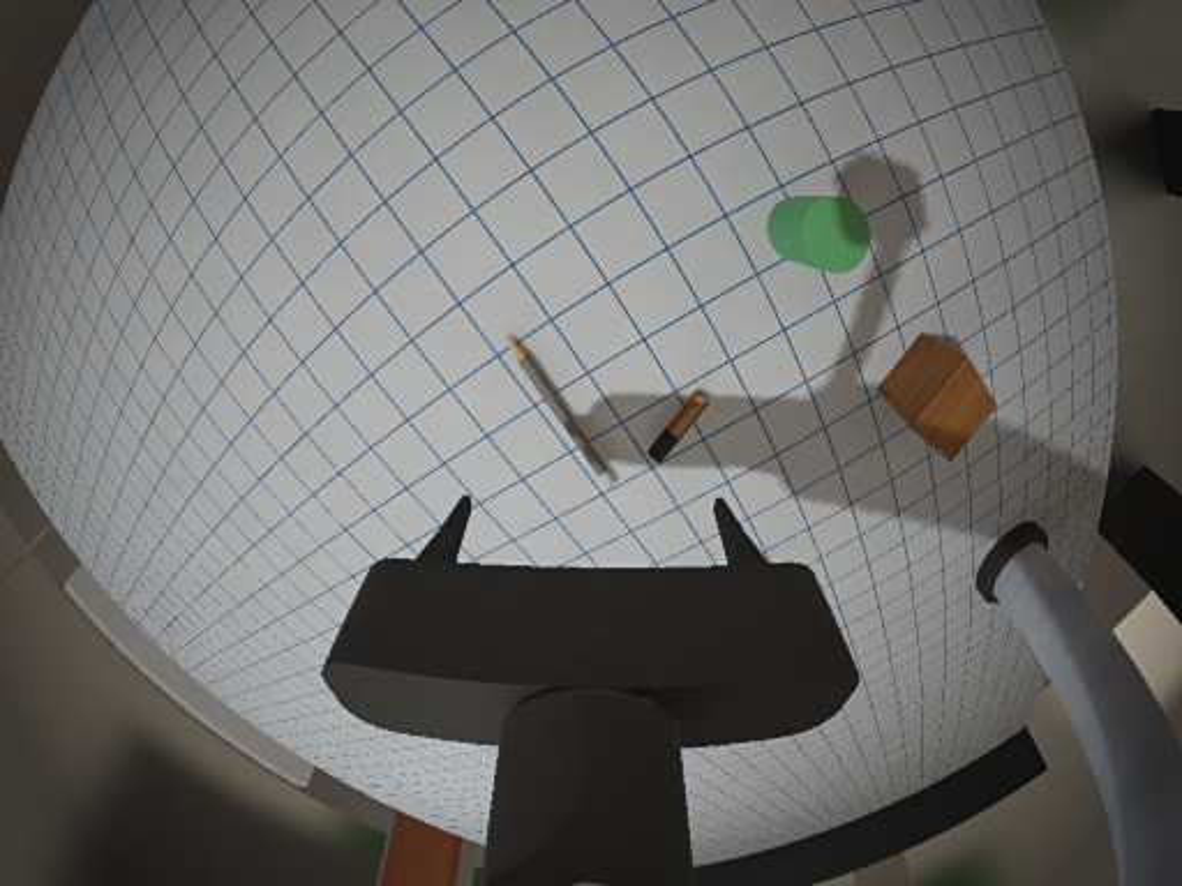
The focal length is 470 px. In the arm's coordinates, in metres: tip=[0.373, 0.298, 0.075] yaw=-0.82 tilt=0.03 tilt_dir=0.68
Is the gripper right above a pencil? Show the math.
Pencil: at (562, 414)
Where the gripper would land: (593, 417)
Gap right in the picture ≈ -0.016 m
Gap up in the picture ≈ 0.004 m
Picture right, in the arm's axes = (cos(yaw), sin(yaw)) = (cos(-0.82), sin(-0.82)) = (0.682, -0.731)
Picture up, in the arm's axes = (-sin(yaw), cos(yaw)) = (0.731, 0.682)
Move = gap right × picture right + gap up × picture up = -0.016 × (0.682, -0.731) + 0.004 × (0.731, 0.682) = (-0.008, 0.014) m
Target = tip + move = (0.373, 0.298) + (-0.008, 0.014) = (0.365, 0.312) m
Distance to move = √((-0.008)² + 0.014²) = 0.016 m
Lined up (within 0.02 m)? 0.016 < 0.02, so yes
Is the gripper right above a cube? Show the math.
Cube: at (938, 395)
Where the gripper would land: (593, 417)
Gap right in the picture ≈ 0.180 m
Gap up in the picture ≈ 0.039 m
Picture right, in the arm's axes = (cos(yaw), sin(yaw)) = (cos(-0.82), sin(-0.82)) = (0.682, -0.731)
Picture up, in the arm's axes = (-sin(yaw), cos(yaw)) = (0.731, 0.682)
Move = gap right × picture right + gap up × picture up = 0.180 × (0.682, -0.731) + 0.039 × (0.731, 0.682) = (0.151, -0.105) m
Target = tip + move = (0.373, 0.298) + (0.151, -0.105) = (0.524, 0.193) m
Distance to move = √(0.151² + (-0.105)²) = 0.184 m
Lined up (within 0.02 m)? 0.184 ≥ 0.02, so no
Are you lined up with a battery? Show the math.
Battery: at (677, 425)
Where the gripper would land: (593, 417)
Gap right in the picture ≈ 0.045 m
Gap up in the picture ≈ 0.000 m
Picture right, in the arm's axes = (cos(yaw), sin(yaw)) = (cos(-0.82), sin(-0.82)) = (0.682, -0.731)
Picture up, in the arm's axes = (-sin(yaw), cos(yaw)) = (0.731, 0.682)
Move = gap right × picture right + gap up × picture up = 0.045 × (0.682, -0.731) + 0.000 × (0.731, 0.682) = (0.031, -0.033) m
Target = tip + move = (0.373, 0.298) + (0.031, -0.033) = (0.404, 0.265) m
Distance to move = √(0.031² + (-0.033)²) = 0.045 m
Lined up (within 0.02 m)? 0.045 ≥ 0.02, so no
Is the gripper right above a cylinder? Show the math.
Cylinder: at (820, 231)
Where the gripper would land: (593, 417)
Gap right in the picture ≈ 0.095 m
Gap up in the picture ≈ 0.107 m
Picture right, in the arm's axes = (cos(yaw), sin(yaw)) = (cos(-0.82), sin(-0.82)) = (0.682, -0.731)
Picture up, in the arm's axes = (-sin(yaw), cos(yaw)) = (0.731, 0.682)
Move = gap right × picture right + gap up × picture up = 0.095 × (0.682, -0.731) + 0.107 × (0.731, 0.682) = (0.143, 0.004) m
Target = tip + move = (0.373, 0.298) + (0.143, 0.004) = (0.516, 0.302) m
Distance to move = √(0.143² + 0.004²) = 0.143 m
Lined up (within 0.02 m)? 0.143 ≥ 0.02, so no
